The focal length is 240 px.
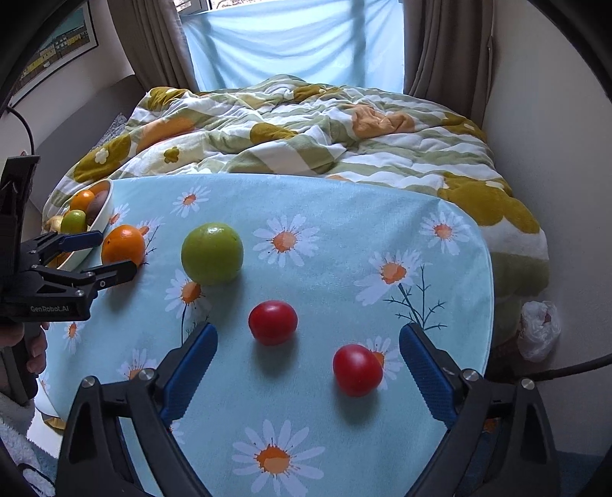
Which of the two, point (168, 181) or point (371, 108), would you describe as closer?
point (168, 181)

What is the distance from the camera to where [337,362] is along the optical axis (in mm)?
138

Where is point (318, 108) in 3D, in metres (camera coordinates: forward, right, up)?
(0.756, 0.045, 0.579)

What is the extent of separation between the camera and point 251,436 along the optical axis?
0.416ft

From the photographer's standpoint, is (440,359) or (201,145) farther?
(201,145)

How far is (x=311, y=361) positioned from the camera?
155mm

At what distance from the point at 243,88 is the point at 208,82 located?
41.5cm

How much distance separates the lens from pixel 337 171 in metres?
0.540

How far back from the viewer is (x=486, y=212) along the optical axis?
31.2 cm

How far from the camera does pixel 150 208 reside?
268 millimetres

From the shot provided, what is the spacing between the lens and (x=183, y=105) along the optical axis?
69.3cm

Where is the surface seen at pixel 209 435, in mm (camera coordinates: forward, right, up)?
(127, -72, -129)

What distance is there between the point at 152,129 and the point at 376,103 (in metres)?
0.911

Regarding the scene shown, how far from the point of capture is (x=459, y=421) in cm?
4.5

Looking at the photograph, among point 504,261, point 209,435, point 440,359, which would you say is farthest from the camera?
point 504,261

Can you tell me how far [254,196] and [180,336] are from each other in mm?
165

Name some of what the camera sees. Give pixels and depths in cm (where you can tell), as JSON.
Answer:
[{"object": "light blue daisy-print tablecloth", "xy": [344, 229], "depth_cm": 21.3}, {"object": "pale blue curtain", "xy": [291, 46]}, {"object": "round green apple", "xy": [211, 253], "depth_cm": 16.1}]

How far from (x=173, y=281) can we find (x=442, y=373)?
224mm
